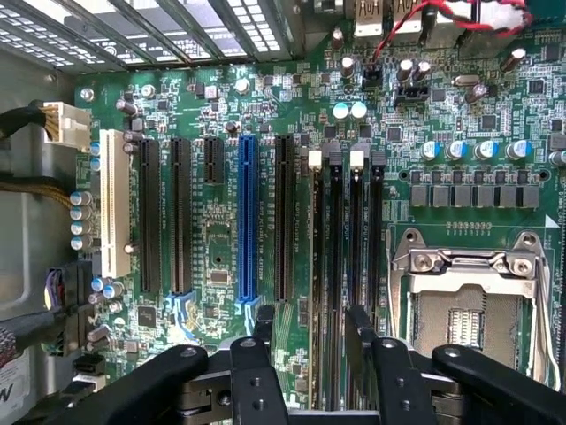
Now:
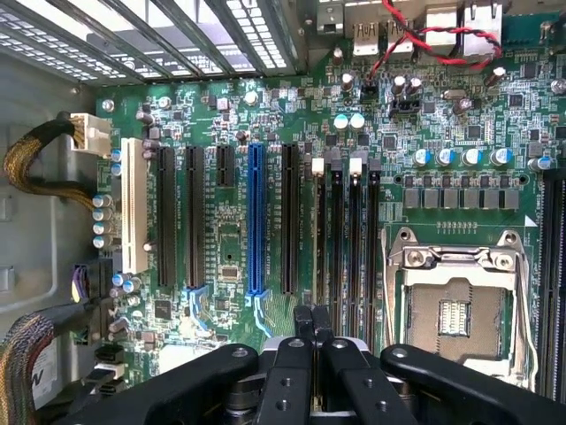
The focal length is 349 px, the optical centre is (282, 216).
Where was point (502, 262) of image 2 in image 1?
[520, 267]
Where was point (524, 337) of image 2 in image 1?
[544, 351]
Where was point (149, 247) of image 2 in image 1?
[130, 249]
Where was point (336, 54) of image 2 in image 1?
[336, 35]
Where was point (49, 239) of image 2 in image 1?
[19, 240]
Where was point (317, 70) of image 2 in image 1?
[314, 54]
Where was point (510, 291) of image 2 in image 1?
[529, 299]
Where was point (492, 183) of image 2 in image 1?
[508, 179]
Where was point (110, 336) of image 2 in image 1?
[88, 345]
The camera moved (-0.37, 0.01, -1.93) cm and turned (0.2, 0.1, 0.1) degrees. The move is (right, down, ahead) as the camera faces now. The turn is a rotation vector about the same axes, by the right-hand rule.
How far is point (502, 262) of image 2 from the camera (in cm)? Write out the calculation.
Match in image 1: (520, 267)
Lens distortion: small
With the camera's turn undone = (520, 267) rotated by (-0.2, -0.1, -0.1) degrees = (519, 268)
Parallax in x = 519 - 502 = 17 px
Pixels from centre = 519 - 282 = 237 px
Depth = (focal length * move right - pixels from centre * move ahead) / parallax = (349 * (-0.37) - 237 * (-1.93)) / 17 = (-129.13 - (-457.41)) / 17 = 328.28 / 17 = 19.3 cm
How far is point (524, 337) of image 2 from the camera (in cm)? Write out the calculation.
Match in image 1: (544, 351)
Lens distortion: small
With the camera's turn undone = (544, 351) rotated by (-0.2, -0.1, -0.1) degrees = (544, 352)
Parallax in x = 544 - 524 = 20 px
Pixels from centre = 544 - 282 = 262 px
Depth = (focal length * move right - pixels from centre * move ahead) / parallax = (349 * (-0.37) - 262 * (-1.93)) / 20 = (-129.13 - (-505.66)) / 20 = 376.53 / 20 = 18.8 cm
